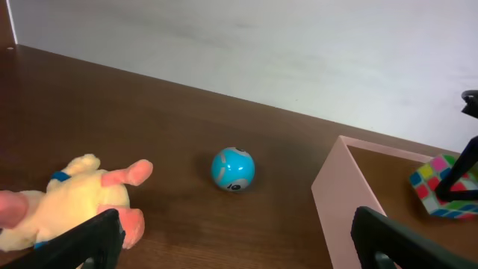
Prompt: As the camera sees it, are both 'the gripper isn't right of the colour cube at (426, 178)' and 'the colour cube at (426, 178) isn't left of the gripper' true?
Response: Yes.

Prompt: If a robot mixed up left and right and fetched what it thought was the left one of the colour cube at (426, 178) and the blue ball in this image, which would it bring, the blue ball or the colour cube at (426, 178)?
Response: The colour cube.

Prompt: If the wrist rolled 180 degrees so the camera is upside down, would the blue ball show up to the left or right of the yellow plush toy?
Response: Left.

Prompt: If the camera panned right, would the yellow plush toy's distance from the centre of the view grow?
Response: Yes.

